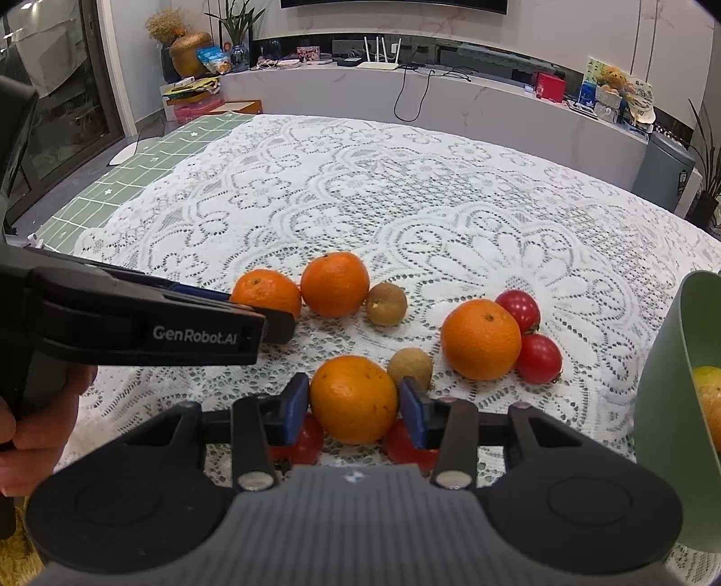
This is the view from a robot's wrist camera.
Work out whether the kiwi near (386, 304) or the point at (292, 254) is the more distant one.
Answer: The point at (292, 254)
Could you estimate how far the green grid mat near (135, 180) is from the camera?
Answer: 15.7 inches
At what distance from the camera does the point at (441, 89) appear?
Answer: 52.3 inches
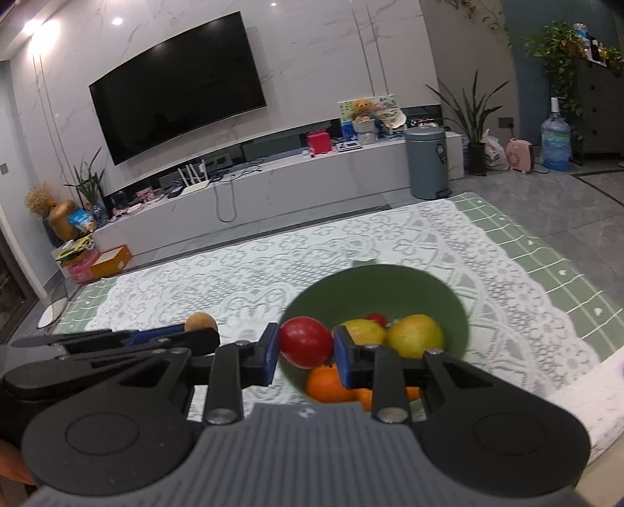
Work out whether the red tomato near (305, 342) or the point at (128, 186) is the more distant one.
Answer: The point at (128, 186)
Could you estimate how far the green checked table cover near (553, 257) is from the camera?
Answer: 14.8 inches
At what distance from the camera does the grey bin near (426, 162) appear?
Answer: 58.5 inches
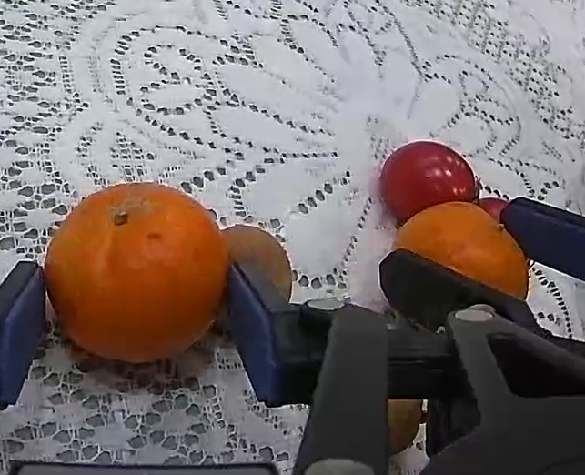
Work out whether the kiwi near (405, 424) or the point at (136, 220) is the more distant one.
Answer: The kiwi near (405, 424)
Could you estimate how far the point at (229, 163) is from the camera?
Answer: 8.9 inches
At what distance from the camera does the point at (463, 113) appear?
Answer: 12.4 inches
